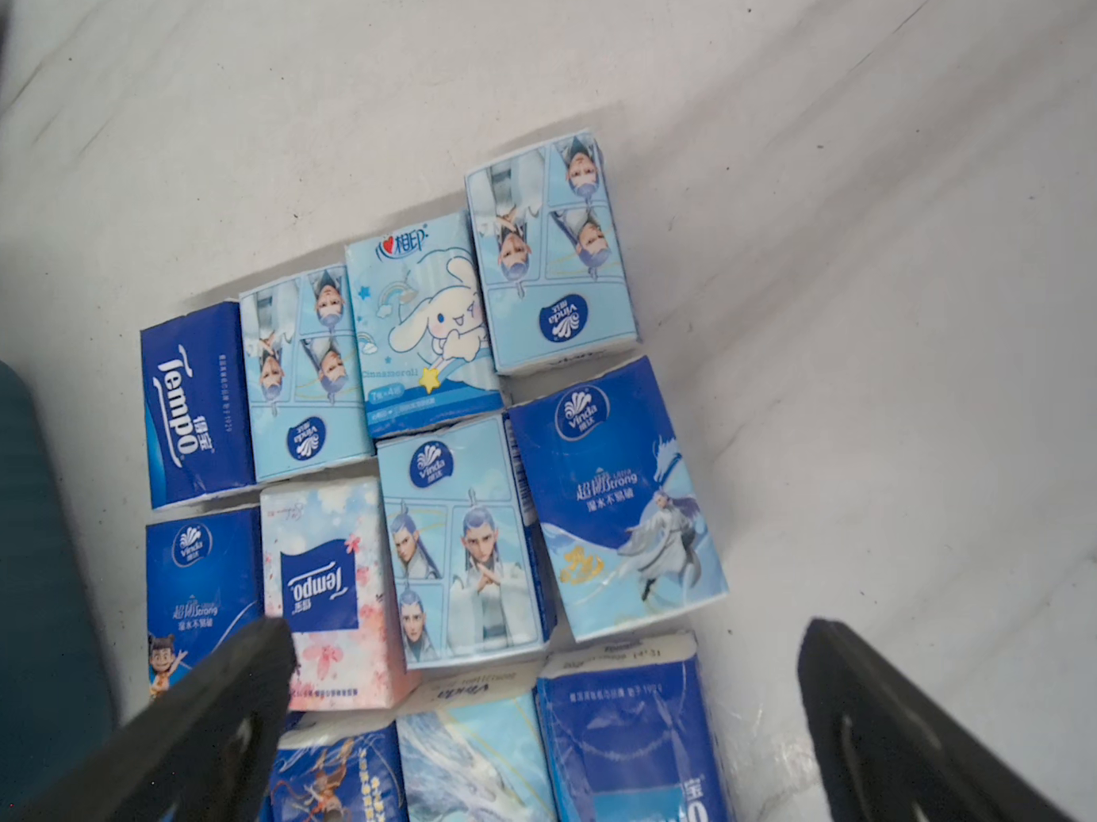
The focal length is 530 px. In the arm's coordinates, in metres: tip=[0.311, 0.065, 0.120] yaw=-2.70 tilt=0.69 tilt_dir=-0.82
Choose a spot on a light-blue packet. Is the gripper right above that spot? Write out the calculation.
Light-blue packet: pixel (309, 433)
Where the gripper would land: (607, 564)
Error right in the image ≈ -0.113 m
Error up in the image ≈ 0.039 m
Image right, in the arm's axes = (cos(yaw), sin(yaw)) = (cos(-2.70), sin(-2.70)) = (-0.904, -0.427)
Image up, in the arm's axes = (-sin(yaw), cos(yaw)) = (0.427, -0.904)
Move = error right × image right + error up × image up = -0.113 × (-0.904, -0.427) + 0.039 × (0.427, -0.904) = (0.119, 0.013) m
Target = tip + move = (0.311, 0.065) + (0.119, 0.013) = (0.430, 0.078) m
Length of the move = √(0.119² + 0.013²) = 0.120 m
Lined up (within 0.02 m)? 0.120 ≥ 0.02, so no
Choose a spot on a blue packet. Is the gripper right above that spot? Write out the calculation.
Blue packet: pixel (542, 219)
Where the gripper would land: (607, 564)
Error right in the image ≈ -0.021 m
Error up in the image ≈ 0.110 m
Image right, in the arm's axes = (cos(yaw), sin(yaw)) = (cos(-2.70), sin(-2.70)) = (-0.904, -0.427)
Image up, in the arm's axes = (-sin(yaw), cos(yaw)) = (0.427, -0.904)
Move = error right × image right + error up × image up = -0.021 × (-0.904, -0.427) + 0.110 × (0.427, -0.904) = (0.066, -0.090) m
Target = tip + move = (0.311, 0.065) + (0.066, -0.090) = (0.377, -0.025) m
Length of the move = √(0.066² + (-0.090)²) = 0.112 m
Lined up (within 0.02 m)? 0.112 ≥ 0.02, so no
